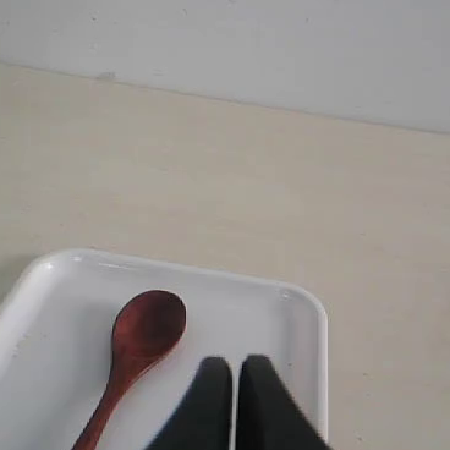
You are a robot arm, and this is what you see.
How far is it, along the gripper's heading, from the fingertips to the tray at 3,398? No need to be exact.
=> approximately 183 mm
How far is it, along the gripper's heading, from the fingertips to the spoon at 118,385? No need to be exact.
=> approximately 191 mm
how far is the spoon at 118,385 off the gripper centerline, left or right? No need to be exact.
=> 69 mm left
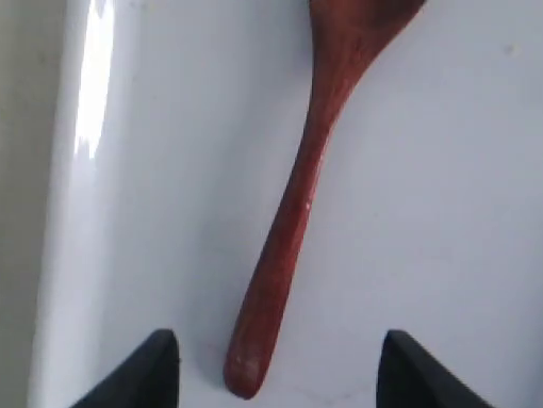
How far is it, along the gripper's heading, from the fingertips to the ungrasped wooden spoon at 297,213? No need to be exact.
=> approximately 65 mm
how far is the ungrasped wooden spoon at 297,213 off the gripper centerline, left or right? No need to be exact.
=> 5 mm right
